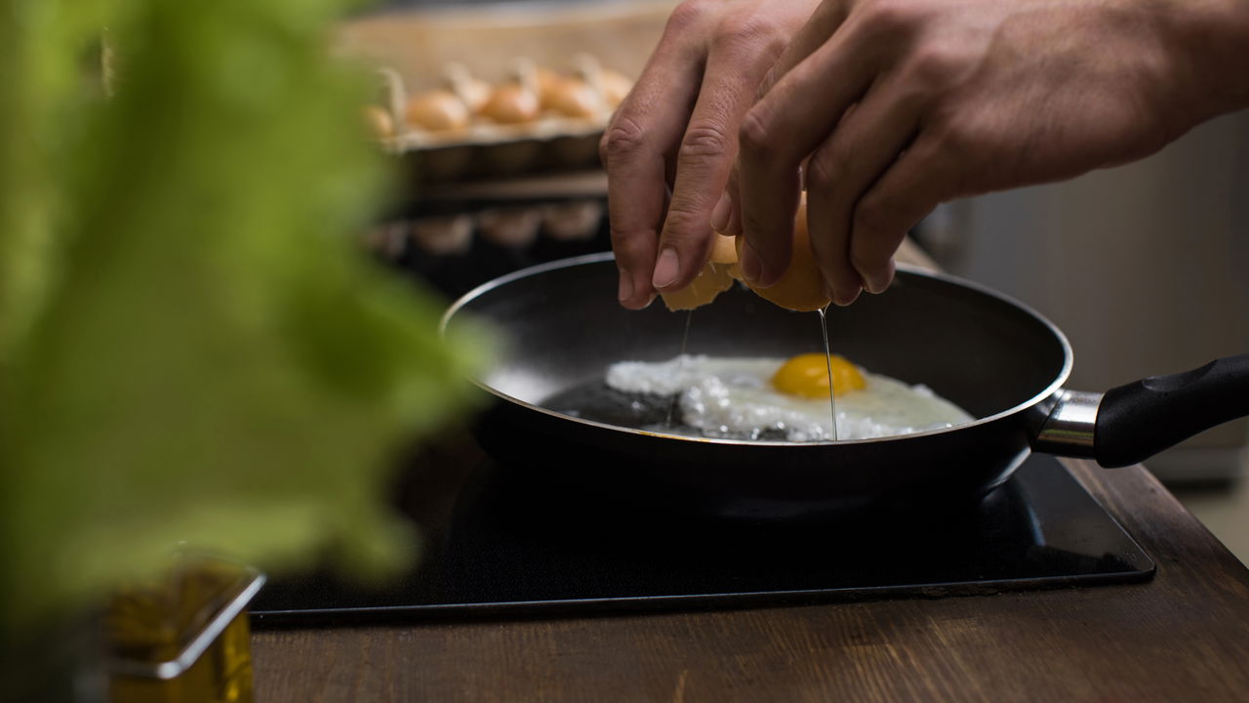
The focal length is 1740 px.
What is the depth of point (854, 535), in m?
0.56
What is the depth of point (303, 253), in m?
0.34
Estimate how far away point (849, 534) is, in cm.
55.8
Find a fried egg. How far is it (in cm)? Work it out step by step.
Location: (785, 396)
Edges: (607, 382), (972, 419)
Size in the image = sqrt((972 - 607)^2 + (419 - 382)^2) = 367 px
True size ≈ 14.2 cm
Distance = focal length * true size / size in the image = 1740 * 14.2 / 367 = 67.3 cm
